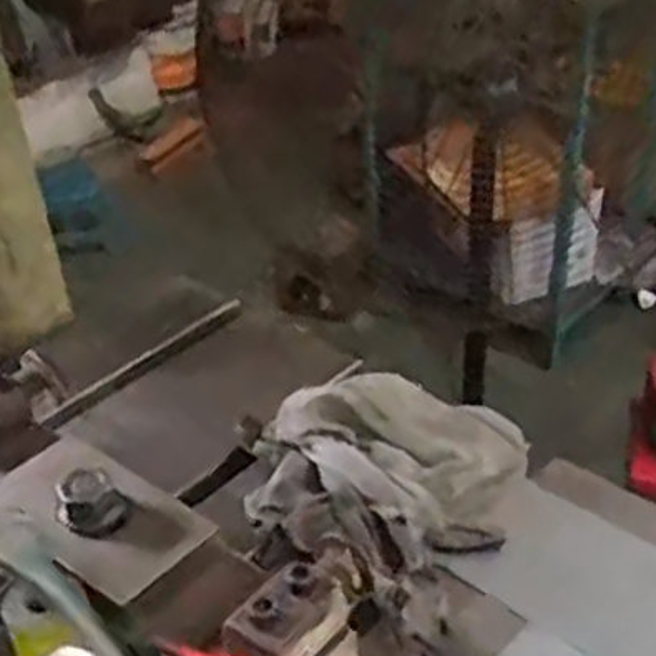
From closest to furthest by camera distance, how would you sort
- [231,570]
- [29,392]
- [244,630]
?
[244,630] < [231,570] < [29,392]

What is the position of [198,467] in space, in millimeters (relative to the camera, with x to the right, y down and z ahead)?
(-119, 129, 960)

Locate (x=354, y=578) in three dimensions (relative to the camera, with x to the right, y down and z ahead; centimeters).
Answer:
(1.6, 14.7, 60.6)

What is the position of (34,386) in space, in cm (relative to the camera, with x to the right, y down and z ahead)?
(-22.6, 4.6, 81.3)

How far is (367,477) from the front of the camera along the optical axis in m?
0.817

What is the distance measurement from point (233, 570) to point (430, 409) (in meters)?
0.312

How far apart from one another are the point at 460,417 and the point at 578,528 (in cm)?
14.1

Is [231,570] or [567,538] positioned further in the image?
[567,538]

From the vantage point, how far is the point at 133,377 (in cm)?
101.5

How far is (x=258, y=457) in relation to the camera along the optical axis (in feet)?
3.099

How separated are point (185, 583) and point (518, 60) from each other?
3.224 feet

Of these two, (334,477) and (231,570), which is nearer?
(231,570)

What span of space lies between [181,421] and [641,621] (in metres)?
0.444

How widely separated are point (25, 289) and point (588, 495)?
606 millimetres

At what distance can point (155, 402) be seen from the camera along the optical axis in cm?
98.3

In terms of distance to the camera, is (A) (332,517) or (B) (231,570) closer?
(B) (231,570)

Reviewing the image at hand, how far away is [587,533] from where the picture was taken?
0.822 m

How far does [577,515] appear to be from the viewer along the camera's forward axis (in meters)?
0.839

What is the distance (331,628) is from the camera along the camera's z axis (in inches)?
22.87

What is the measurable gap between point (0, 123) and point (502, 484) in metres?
0.560

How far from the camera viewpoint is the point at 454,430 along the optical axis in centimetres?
90.2

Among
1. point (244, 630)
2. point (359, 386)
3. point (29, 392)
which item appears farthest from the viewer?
point (359, 386)

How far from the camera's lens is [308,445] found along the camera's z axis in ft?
2.816
